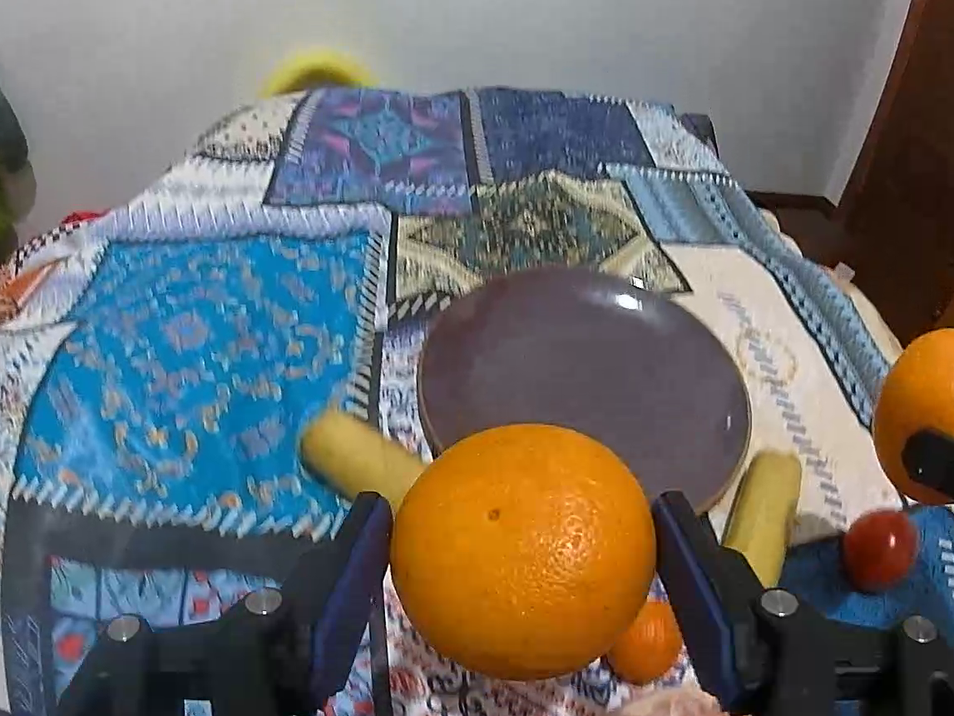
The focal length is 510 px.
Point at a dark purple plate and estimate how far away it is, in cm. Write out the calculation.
Pixel: (580, 349)
Opposite edges: (425, 341), (750, 413)
Size in pixels = √((750 - 425)² + (413 - 341)²) = 333 px
Real size ≈ 19.7 cm
Distance = focal length · real size / size in pixels = 510 · 19.7 / 333 = 30.2 cm
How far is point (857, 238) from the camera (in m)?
1.848
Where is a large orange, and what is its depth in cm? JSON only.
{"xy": [524, 540], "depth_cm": 9.8}
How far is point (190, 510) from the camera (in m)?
0.209
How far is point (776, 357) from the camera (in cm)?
35.1
